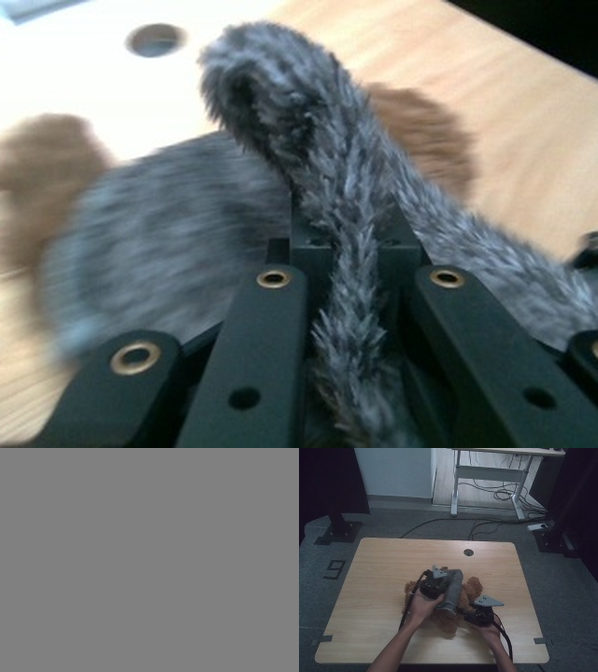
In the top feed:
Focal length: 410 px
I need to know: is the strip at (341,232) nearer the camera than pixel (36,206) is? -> Yes.
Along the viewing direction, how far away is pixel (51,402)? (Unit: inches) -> Somewhere near 7.6 in.
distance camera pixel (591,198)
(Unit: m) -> Close to 0.264 m.
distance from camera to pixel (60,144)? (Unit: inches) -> Its depth is about 11.1 in.
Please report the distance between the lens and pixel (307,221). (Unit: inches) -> The camera is 3.8 in from pixel (307,221).
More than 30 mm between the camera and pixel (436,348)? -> Yes.
